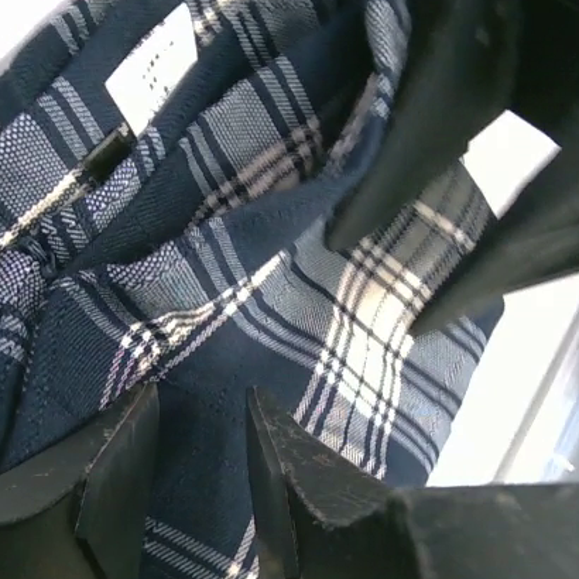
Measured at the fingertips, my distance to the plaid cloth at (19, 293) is 54mm.
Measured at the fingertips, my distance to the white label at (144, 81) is 82mm.
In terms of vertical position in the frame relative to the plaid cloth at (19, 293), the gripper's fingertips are further down.
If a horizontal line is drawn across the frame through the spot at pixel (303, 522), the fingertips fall above it.
